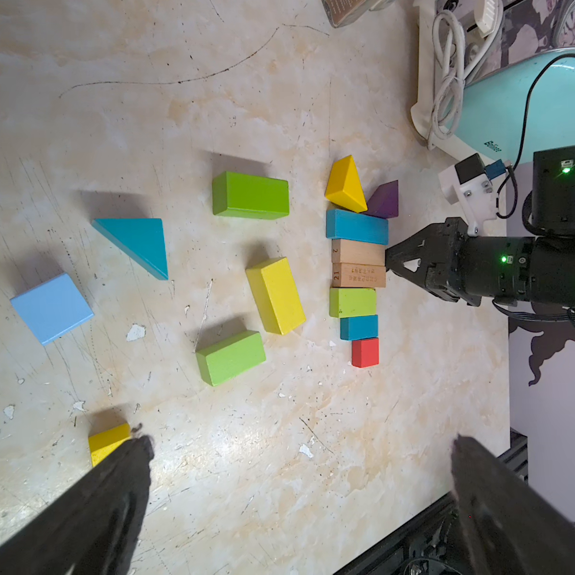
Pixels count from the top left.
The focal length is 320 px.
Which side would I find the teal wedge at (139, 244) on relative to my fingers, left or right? left
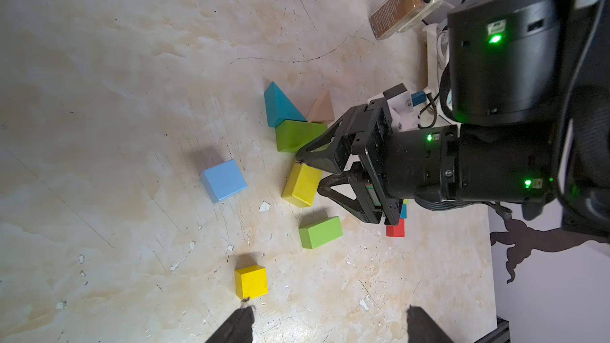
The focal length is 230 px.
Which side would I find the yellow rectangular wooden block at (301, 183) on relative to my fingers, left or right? left
